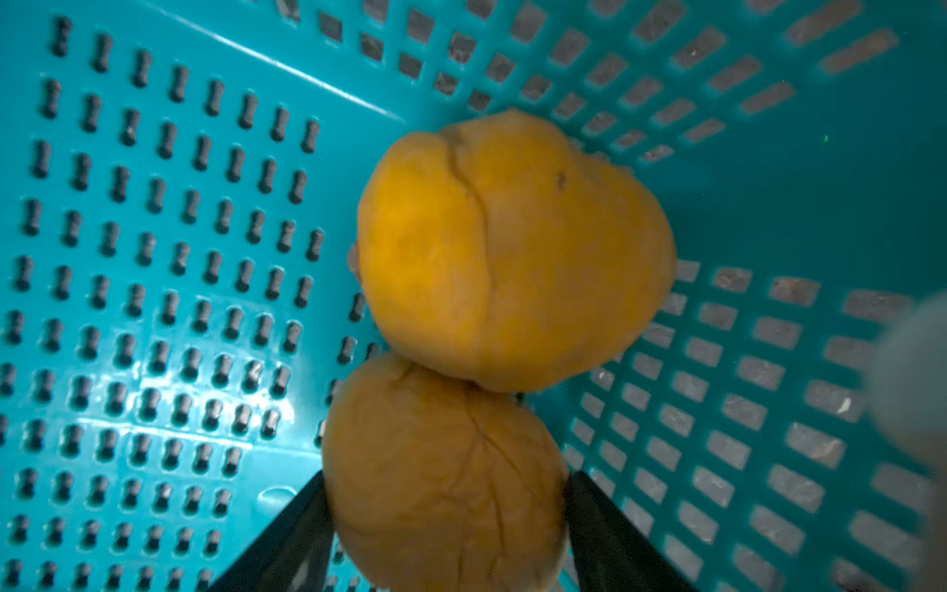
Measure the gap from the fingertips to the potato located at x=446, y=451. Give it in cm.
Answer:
2.4 cm from the fingertips.
